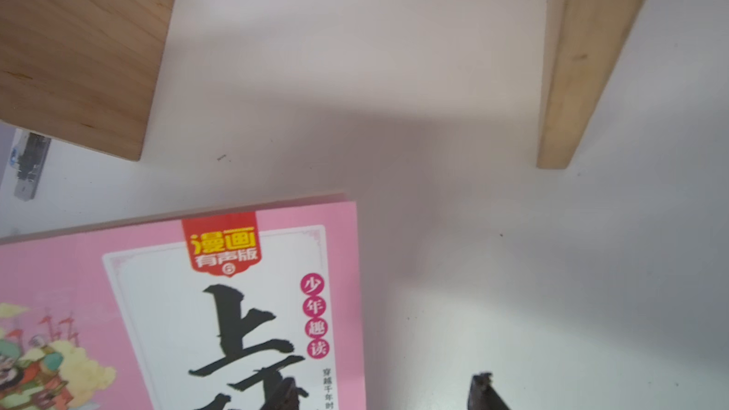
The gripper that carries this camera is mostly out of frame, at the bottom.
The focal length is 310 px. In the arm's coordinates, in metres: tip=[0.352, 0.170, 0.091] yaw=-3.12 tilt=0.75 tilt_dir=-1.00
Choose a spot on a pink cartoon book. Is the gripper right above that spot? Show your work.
Pink cartoon book: pixel (124, 339)
Spot straight below the gripper: (447, 343)
Gap right in the image ~ -0.099 m
Gap up in the image ~ 0.010 m
Image right, in the arm's axes = (cos(yaw), sin(yaw)) = (cos(-3.12), sin(-3.12)) = (-1.000, -0.022)
Image up, in the arm's axes = (-sin(yaw), cos(yaw)) = (0.022, -1.000)
Move = gap right * image right + gap up * image up = -0.099 * (-1.000, -0.022) + 0.010 * (0.022, -1.000) = (0.099, -0.008) m
New position = tip + move = (0.352, 0.170) + (0.099, -0.008) = (0.451, 0.162) m
Distance to move = sqrt(0.099**2 + (-0.008)**2) = 0.099 m
Lined up (within 0.02 m)? 0.099 >= 0.02, so no
